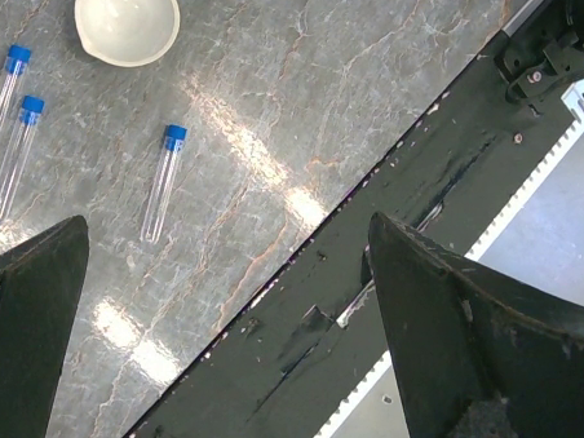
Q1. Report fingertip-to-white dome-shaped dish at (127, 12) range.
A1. 222 mm

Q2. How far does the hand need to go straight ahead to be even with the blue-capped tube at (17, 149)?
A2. 133 mm

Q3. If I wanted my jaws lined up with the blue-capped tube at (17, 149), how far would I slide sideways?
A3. 137 mm to the left

